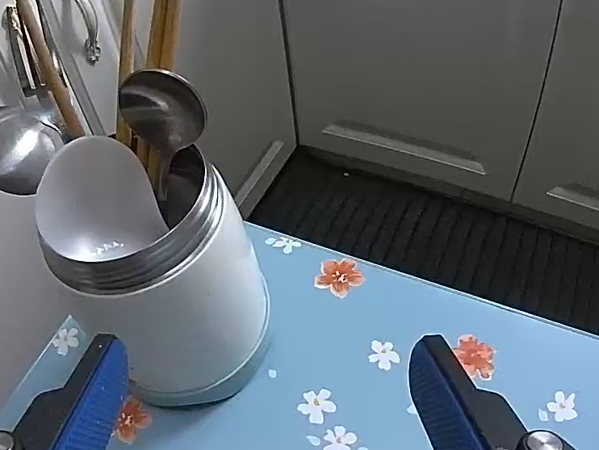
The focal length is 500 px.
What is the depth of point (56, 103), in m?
0.220
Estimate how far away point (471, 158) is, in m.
0.861
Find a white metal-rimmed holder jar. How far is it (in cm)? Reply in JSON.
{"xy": [186, 304], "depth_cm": 20.6}
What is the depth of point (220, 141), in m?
0.784
